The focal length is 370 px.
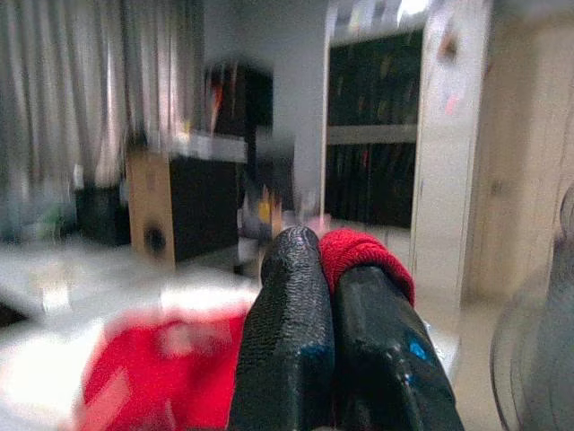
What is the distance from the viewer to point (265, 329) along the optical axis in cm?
6.1

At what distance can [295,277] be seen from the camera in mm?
70

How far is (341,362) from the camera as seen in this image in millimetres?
61

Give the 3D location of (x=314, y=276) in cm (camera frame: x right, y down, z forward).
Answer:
(0.4, 1.2, 7.1)

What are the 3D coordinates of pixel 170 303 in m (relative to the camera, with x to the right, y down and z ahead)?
(-0.298, 0.215, 0.904)

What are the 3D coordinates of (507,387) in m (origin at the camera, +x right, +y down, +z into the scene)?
(0.378, 0.300, 0.640)

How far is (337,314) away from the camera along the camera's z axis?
0.067 metres

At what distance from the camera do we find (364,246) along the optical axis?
0.076 metres

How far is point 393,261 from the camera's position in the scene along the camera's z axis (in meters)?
0.074

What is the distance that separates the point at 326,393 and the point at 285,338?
0.012 meters

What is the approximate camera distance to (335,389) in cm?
6.2

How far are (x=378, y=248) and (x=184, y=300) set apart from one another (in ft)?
3.005

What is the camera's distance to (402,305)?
65mm

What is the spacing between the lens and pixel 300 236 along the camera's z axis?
81 mm
